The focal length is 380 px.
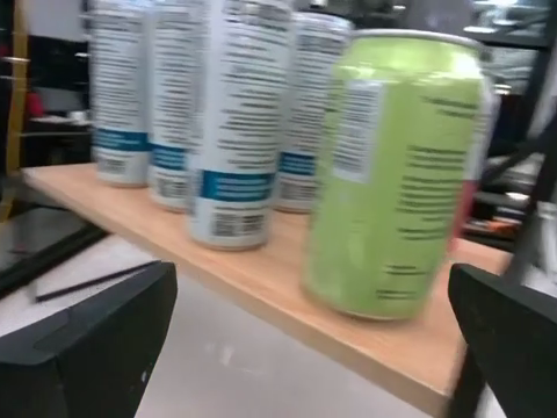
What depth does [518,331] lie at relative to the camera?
7.9 cm

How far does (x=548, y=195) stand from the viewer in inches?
26.64

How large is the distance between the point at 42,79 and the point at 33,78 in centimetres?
10.8

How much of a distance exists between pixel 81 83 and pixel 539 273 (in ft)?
11.12

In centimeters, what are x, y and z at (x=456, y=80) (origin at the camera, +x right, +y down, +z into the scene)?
(6.6, -4.8, 13.9)

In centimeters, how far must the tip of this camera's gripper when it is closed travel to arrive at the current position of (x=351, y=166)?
6.0

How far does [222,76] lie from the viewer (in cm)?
19.8

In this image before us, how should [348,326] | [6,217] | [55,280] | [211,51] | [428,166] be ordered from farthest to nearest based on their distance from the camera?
[6,217]
[55,280]
[211,51]
[348,326]
[428,166]

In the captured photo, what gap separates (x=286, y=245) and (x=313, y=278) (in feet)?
0.26

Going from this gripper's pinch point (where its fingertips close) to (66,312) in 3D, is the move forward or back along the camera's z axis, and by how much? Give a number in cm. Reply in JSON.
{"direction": "back", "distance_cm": 3.6}

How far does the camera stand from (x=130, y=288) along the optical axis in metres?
0.09

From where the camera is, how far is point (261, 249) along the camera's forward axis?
0.24 m

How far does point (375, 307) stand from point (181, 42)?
206mm

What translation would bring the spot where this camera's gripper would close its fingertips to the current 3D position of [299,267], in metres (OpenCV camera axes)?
(0.004, 0.015, 0.117)

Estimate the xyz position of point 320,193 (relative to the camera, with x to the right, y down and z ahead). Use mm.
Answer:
(19, -7, 167)

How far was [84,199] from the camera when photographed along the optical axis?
0.30 m

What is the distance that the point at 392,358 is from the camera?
155mm

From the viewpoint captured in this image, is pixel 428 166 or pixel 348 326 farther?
pixel 348 326

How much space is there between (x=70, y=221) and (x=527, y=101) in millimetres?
4163

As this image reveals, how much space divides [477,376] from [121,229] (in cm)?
22.8

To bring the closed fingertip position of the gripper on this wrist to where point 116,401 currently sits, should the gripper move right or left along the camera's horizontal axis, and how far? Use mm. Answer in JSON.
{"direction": "left", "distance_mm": 43}

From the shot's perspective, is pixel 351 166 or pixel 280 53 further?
pixel 280 53

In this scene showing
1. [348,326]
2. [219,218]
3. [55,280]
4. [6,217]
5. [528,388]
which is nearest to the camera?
[528,388]

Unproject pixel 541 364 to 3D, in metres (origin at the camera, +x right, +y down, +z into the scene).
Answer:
(0.052, 0.031, 0.073)

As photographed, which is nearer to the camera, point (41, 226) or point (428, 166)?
point (428, 166)

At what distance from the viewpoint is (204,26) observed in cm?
19.5

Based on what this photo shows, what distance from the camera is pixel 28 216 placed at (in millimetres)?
2833
